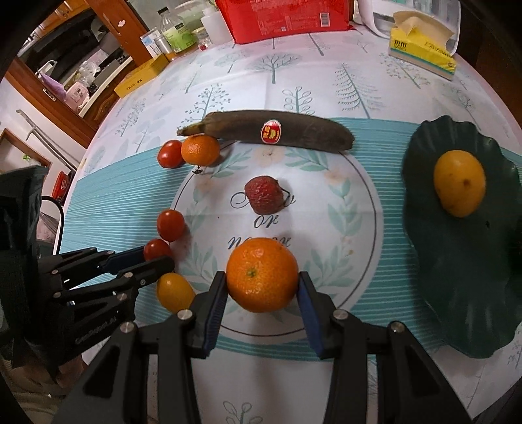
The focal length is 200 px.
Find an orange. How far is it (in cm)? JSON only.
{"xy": [261, 268], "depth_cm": 10.2}
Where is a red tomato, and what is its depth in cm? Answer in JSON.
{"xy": [171, 221], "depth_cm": 16.8}
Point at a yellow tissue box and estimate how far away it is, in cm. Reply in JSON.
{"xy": [124, 86], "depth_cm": 40.4}
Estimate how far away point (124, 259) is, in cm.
14.8
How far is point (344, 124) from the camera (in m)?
0.178
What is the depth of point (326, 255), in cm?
14.4
